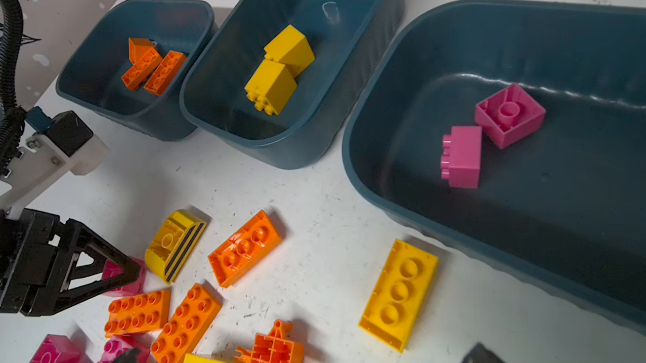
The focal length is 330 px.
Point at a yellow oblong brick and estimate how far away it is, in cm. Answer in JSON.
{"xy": [398, 296], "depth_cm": 22.9}
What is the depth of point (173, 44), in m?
0.501
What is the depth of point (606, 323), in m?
0.191
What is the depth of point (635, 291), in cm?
18.9
